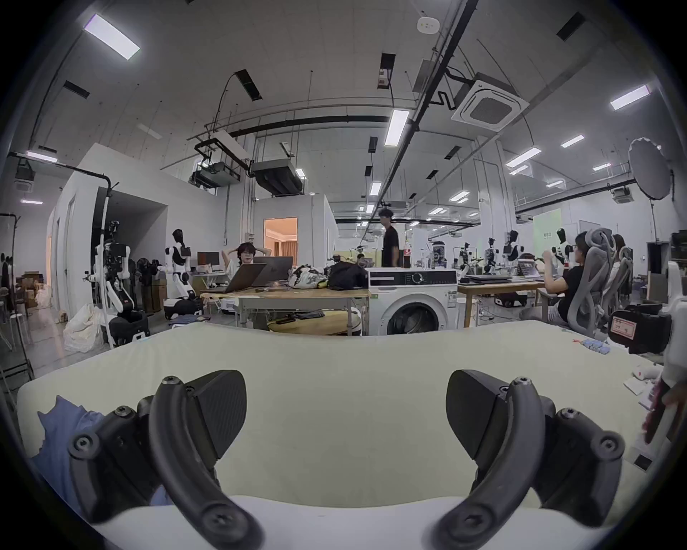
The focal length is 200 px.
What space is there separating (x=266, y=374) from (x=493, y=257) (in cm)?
557.3

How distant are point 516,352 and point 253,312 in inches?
63.42

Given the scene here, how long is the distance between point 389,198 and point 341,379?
8.945 m

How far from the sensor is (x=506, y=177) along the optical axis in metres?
4.894

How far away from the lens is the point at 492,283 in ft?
3.906

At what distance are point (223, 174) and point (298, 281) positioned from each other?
510.5 cm

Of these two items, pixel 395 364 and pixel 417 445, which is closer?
pixel 417 445

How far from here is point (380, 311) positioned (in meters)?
1.197

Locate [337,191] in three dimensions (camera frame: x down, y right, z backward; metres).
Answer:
(-3.596, -0.252, -8.226)

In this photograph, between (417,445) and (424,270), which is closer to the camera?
(417,445)

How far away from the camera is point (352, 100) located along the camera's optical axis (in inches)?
133.83

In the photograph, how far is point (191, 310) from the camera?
2680 millimetres

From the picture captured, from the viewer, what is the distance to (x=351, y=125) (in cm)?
514.5

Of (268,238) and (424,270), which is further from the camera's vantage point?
(268,238)

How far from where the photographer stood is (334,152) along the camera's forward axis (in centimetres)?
663.1

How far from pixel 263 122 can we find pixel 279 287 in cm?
534.4

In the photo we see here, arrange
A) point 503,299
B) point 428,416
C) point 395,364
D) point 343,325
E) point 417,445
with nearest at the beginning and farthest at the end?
point 417,445
point 428,416
point 395,364
point 343,325
point 503,299

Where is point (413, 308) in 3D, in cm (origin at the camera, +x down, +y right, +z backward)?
(20.7, 43.7, -121.7)

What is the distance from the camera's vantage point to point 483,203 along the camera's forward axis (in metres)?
5.462

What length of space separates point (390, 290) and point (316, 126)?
612.5cm

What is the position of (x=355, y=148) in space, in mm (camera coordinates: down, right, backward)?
(-4599, 408, -6474)

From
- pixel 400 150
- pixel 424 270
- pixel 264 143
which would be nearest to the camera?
pixel 424 270

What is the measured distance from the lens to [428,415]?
33.7cm
